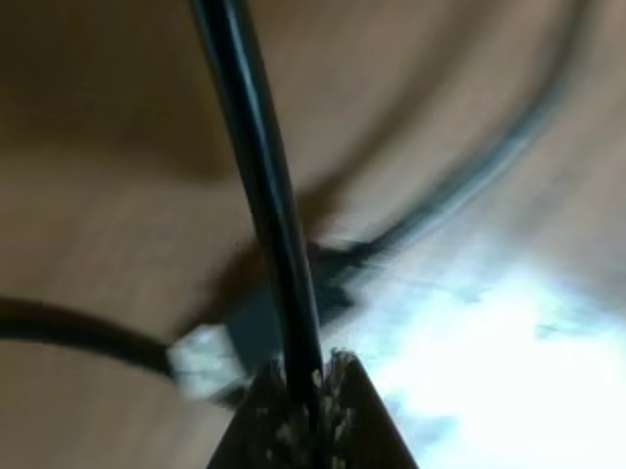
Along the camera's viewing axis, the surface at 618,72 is 123 mm out.
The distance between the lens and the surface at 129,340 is 139 mm.
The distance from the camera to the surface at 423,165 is 128 mm.
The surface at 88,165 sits 125 mm from the camera.
